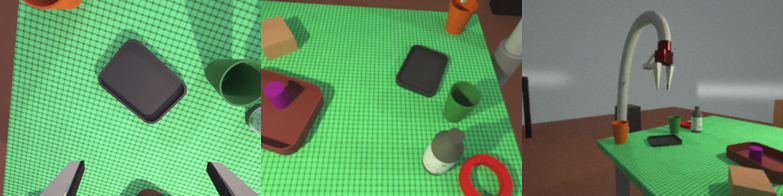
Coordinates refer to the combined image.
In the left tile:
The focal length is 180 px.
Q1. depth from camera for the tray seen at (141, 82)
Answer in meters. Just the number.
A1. 0.377

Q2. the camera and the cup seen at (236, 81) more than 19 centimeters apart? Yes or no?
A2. Yes

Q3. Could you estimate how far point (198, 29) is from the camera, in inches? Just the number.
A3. 13.4

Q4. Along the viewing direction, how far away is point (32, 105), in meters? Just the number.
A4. 0.409

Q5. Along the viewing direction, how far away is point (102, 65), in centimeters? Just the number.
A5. 37.2

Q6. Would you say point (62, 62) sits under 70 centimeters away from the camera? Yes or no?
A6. Yes

